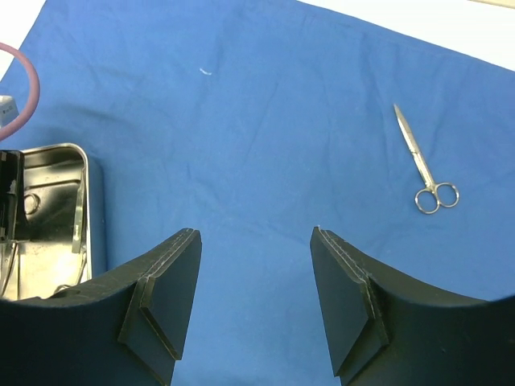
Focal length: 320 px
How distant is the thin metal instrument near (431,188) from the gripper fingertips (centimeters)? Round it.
30 centimeters.
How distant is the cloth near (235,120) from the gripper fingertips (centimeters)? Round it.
28 centimeters.
